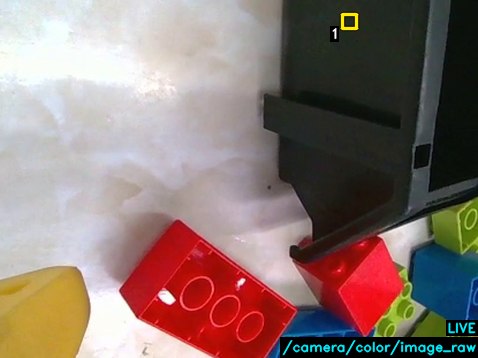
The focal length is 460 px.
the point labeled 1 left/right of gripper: Right
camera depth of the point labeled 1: 0.15 m
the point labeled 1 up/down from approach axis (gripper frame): Up by 0.04 m
